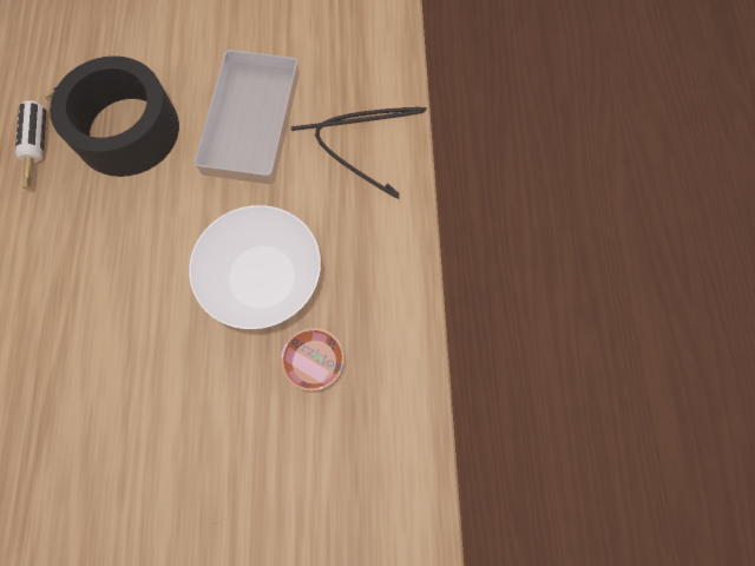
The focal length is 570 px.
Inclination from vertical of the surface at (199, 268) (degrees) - 35°
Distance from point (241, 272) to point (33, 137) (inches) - 10 inches
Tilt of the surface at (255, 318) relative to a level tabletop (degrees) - 51°
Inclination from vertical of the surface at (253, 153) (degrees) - 90°
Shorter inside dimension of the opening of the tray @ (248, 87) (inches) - 3 inches
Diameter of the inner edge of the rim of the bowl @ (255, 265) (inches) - 4 inches
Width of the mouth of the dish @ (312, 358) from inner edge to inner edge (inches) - 2 inches
